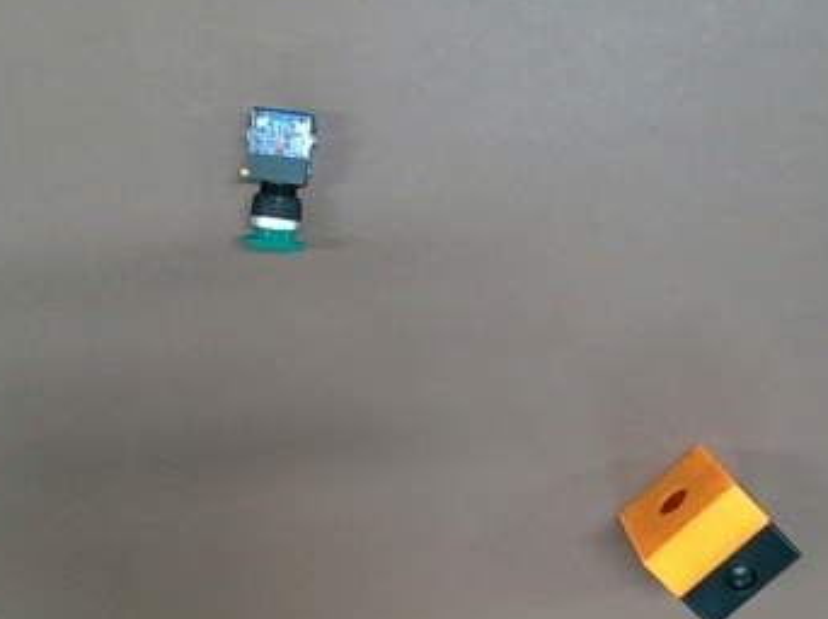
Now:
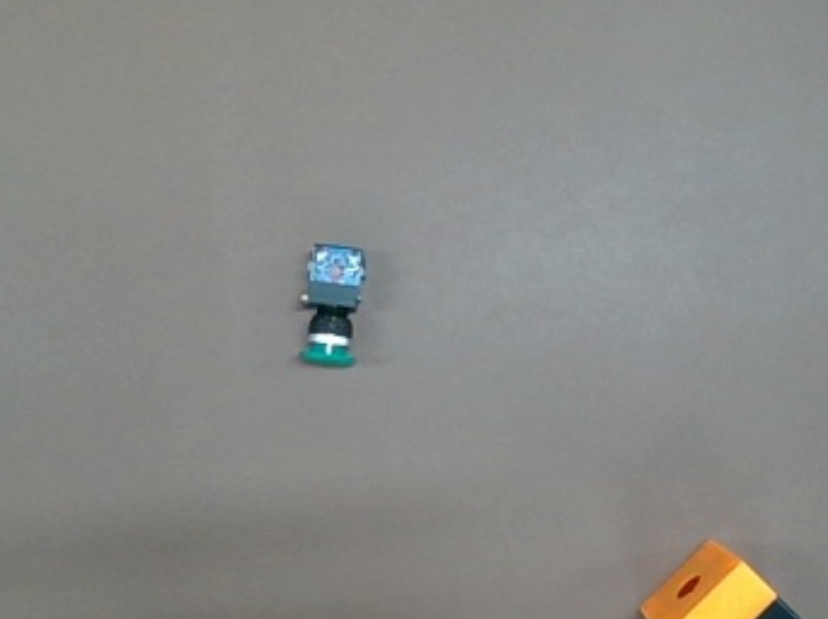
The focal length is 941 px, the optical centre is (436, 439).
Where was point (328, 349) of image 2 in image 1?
[273, 236]
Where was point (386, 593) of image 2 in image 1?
[346, 499]
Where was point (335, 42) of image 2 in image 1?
out of view
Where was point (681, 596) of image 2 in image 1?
[665, 511]
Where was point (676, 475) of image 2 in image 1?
[668, 374]
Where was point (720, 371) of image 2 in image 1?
[725, 259]
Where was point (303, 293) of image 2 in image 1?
[243, 166]
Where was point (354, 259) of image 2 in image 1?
[302, 126]
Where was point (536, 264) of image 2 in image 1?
[518, 130]
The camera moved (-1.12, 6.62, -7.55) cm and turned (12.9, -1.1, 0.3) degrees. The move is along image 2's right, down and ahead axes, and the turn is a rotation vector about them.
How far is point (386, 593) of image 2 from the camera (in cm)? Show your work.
In image 1: (346, 499)
Lens distortion: small
Corrected for the turn = (346, 499) rotated by (-12.9, 1.1, -0.3) degrees = (362, 719)
Disparity in y = 719 - 593 = 126 px
Pixels from centre = 719 - 439 = 280 px
Depth = (focal length * move down - pixels from centre * move ahead) / disparity = (941 * 6.62 - 280 * (-7.55)) / 126 = (6229.42 - (-2114)) / 126 = 8343.42 / 126 = 66.2 cm
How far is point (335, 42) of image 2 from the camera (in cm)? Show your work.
In image 1: out of view, so can't triangulate
Depth ≈ 63.6 cm
